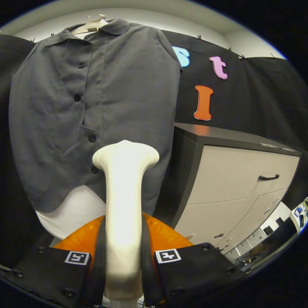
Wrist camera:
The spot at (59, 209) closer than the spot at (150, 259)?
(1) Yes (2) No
2

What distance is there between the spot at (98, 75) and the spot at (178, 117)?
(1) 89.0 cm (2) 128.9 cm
1

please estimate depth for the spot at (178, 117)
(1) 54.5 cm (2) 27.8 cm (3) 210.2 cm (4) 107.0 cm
4

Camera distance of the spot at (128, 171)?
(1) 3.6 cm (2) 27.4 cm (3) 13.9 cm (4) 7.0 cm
3

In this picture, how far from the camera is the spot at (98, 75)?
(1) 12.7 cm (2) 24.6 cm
2

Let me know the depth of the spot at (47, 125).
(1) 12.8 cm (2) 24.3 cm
2

